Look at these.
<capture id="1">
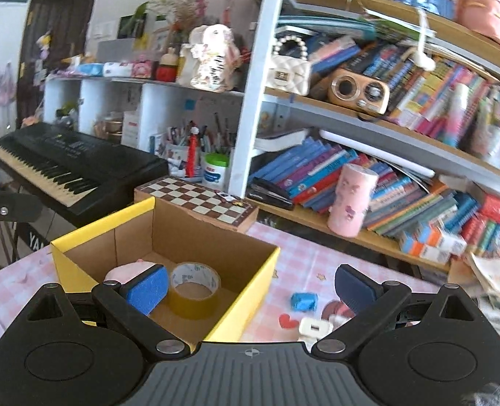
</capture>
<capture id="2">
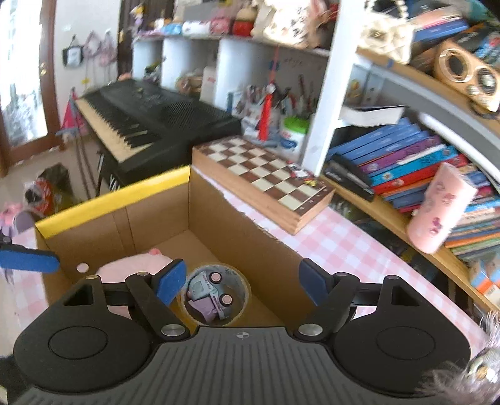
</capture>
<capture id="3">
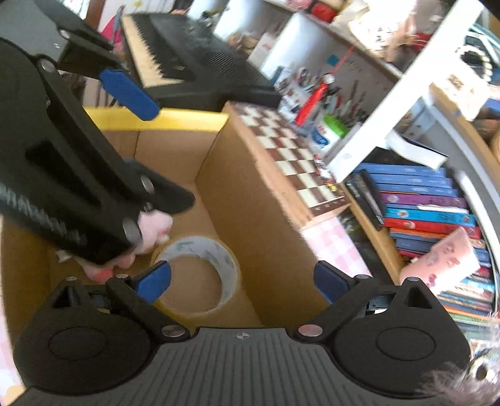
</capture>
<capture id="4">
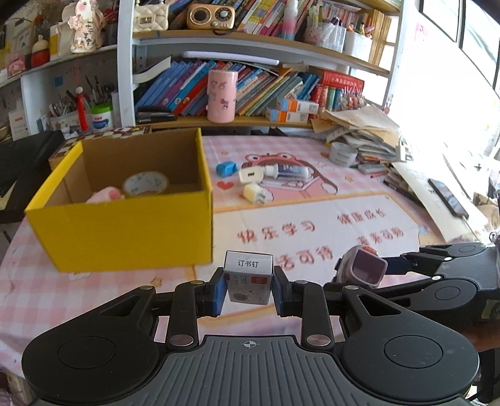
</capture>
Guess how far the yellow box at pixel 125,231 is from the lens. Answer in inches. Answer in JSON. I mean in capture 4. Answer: {"estimate_in": 9.2}
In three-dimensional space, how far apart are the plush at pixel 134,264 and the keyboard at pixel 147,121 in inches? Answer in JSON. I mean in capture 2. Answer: {"estimate_in": 20.4}
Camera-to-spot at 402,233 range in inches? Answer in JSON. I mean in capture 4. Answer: {"estimate_in": 16.1}
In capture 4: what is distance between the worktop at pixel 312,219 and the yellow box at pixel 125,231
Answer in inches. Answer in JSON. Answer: {"estimate_in": 12.1}
